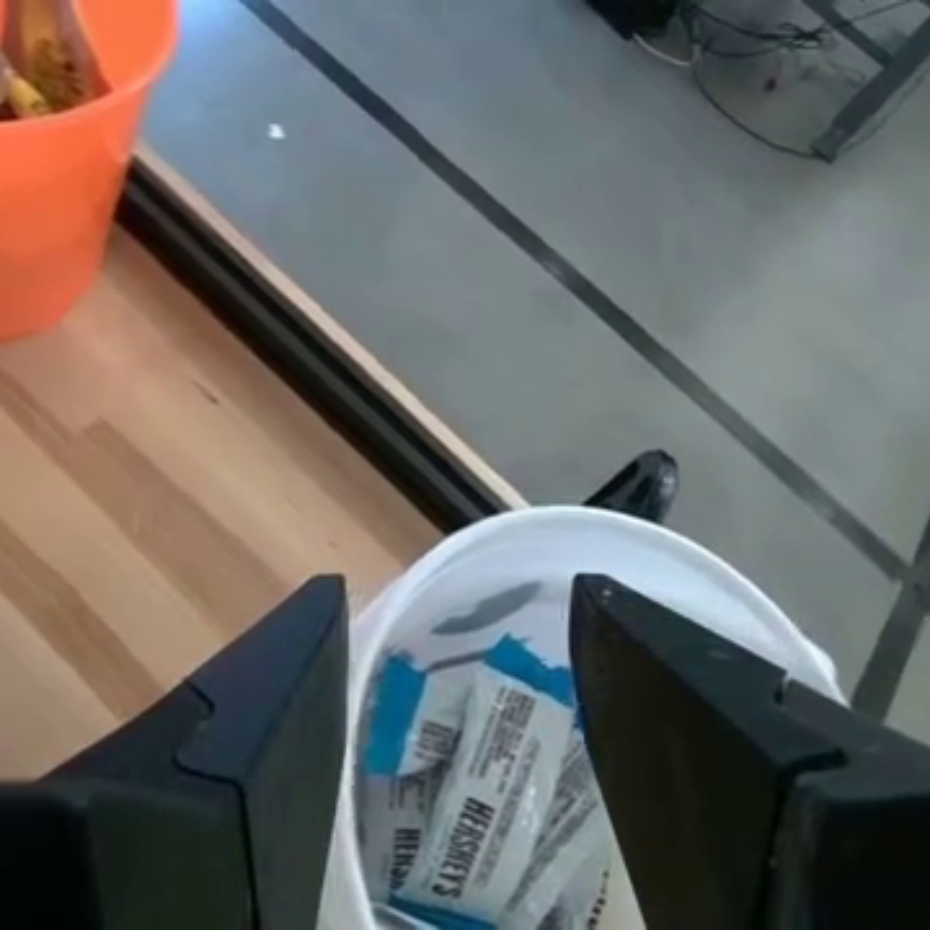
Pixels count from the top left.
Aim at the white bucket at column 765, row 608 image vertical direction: Down.
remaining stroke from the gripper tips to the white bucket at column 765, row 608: 4 inches.
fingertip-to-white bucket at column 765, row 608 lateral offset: Right by 4 inches.
